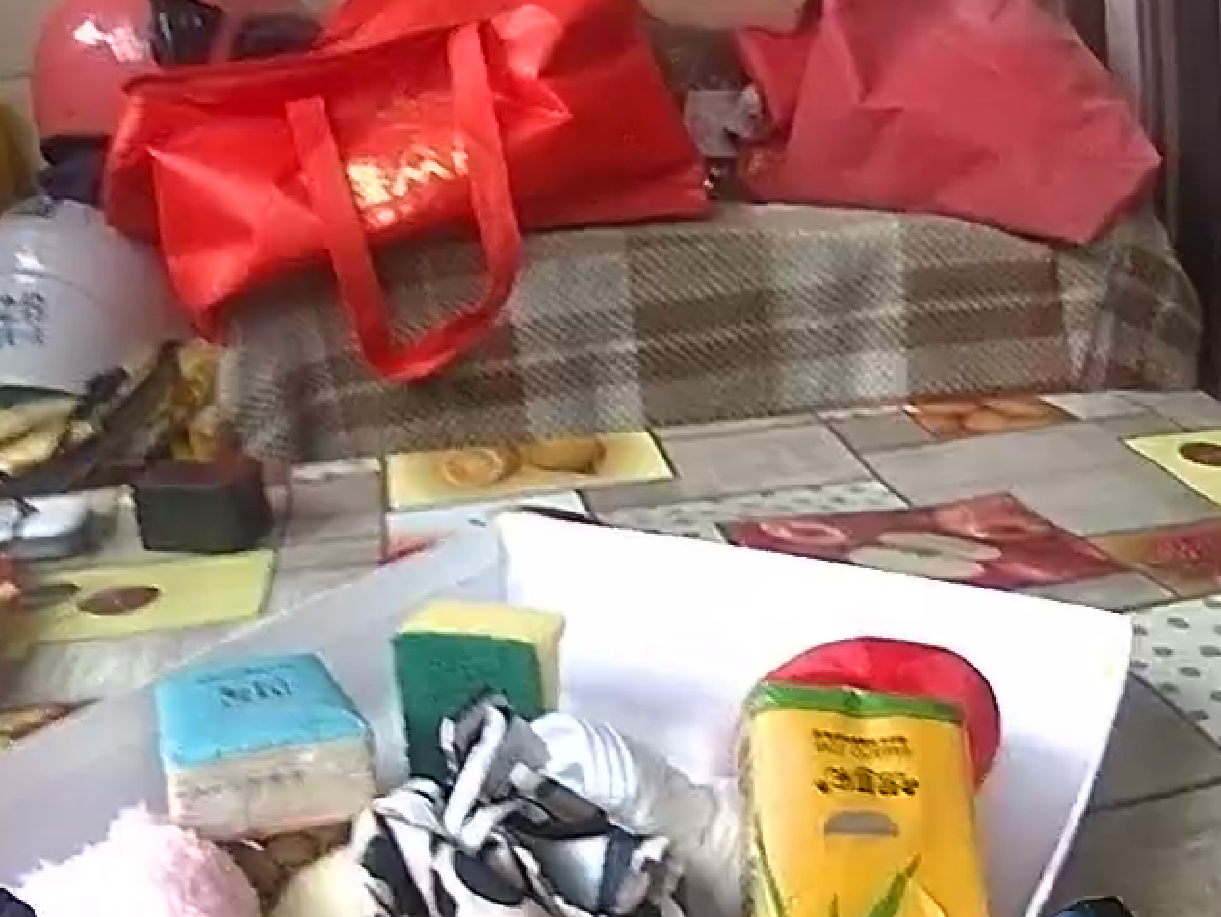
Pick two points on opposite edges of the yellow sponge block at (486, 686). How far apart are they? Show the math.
Real size ≈ 4.4 cm
Edges: (397, 686), (557, 686)
Size in the image = 557 - 397 = 160 px
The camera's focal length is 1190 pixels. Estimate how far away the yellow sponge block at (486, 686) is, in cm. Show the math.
Depth = focal length * real size / size in the image = 1190 * 4.4 / 160 = 32.7 cm
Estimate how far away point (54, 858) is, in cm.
31.1
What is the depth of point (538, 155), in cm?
75.2
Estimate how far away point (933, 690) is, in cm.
29.2
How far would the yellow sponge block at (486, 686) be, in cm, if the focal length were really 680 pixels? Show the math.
Depth = focal length * real size / size in the image = 680 * 4.4 / 160 = 18.7 cm
